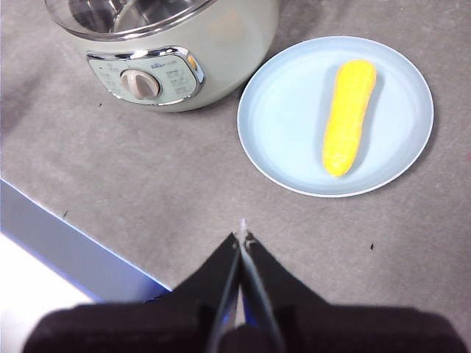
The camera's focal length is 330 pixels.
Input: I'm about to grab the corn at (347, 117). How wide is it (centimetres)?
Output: 3.3 cm
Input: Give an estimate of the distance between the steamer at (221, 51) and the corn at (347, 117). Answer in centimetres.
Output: 14.5 cm
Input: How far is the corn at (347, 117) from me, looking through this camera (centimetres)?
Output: 33.3 cm
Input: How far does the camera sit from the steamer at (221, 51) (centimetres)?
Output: 34.3 cm
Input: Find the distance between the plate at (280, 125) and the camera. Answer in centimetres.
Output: 38.2 cm
